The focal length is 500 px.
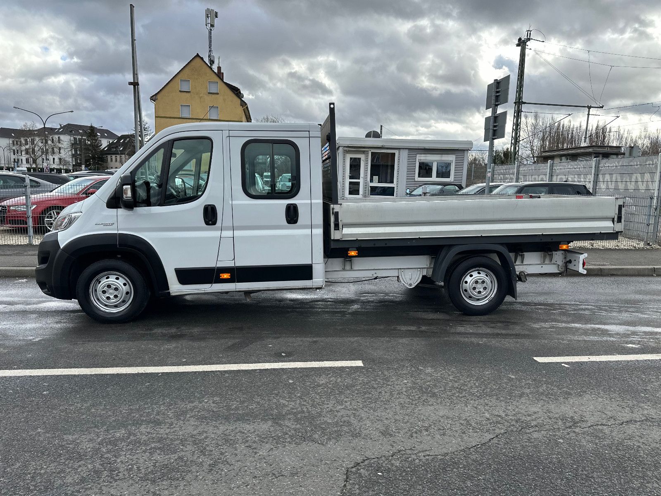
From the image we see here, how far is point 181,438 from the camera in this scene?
320cm

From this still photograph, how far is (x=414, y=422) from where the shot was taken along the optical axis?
3424 millimetres

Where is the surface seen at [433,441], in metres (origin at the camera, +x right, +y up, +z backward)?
(0.66, -1.24, -3.18)

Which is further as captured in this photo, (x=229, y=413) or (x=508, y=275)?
(x=508, y=275)

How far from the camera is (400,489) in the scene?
268cm

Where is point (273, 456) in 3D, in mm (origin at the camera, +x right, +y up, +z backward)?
(-343, -1258, -2988)

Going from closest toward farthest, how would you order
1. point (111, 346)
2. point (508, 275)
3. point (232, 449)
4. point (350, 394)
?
point (232, 449) < point (350, 394) < point (111, 346) < point (508, 275)

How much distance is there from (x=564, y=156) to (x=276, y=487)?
3832 cm

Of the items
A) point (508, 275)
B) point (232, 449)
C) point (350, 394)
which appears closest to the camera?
point (232, 449)

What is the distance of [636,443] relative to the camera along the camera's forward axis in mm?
3178

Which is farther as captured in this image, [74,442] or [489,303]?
[489,303]

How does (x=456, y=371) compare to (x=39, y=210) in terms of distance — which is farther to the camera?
(x=39, y=210)

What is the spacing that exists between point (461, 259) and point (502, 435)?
3.17 metres

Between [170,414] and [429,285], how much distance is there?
14.8ft

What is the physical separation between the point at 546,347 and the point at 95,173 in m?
29.4

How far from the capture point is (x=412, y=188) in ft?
65.4

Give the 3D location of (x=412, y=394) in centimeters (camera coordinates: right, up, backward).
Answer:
(64, -115, -390)

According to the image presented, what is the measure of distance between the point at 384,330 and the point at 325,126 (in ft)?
8.43

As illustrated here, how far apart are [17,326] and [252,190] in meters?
3.21

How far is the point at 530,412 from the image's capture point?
3.60 metres

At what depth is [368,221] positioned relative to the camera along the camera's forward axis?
5.64 metres

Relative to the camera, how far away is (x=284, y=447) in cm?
310

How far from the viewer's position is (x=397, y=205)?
5.63 metres
